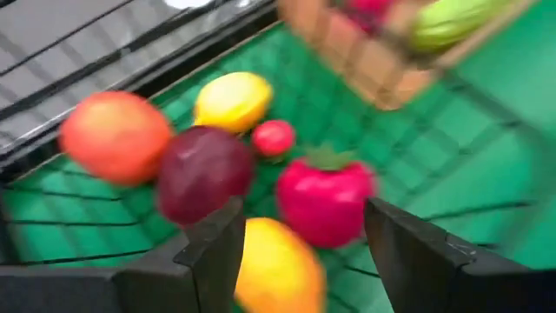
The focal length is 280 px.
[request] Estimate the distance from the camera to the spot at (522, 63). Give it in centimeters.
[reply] Around 28.9 centimetres.
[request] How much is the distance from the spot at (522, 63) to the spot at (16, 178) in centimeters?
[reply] roughly 50.9 centimetres
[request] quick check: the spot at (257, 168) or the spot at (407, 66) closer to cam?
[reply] Pretty sure it's the spot at (407, 66).
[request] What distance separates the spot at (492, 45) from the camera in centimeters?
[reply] 30.0 centimetres, roughly.
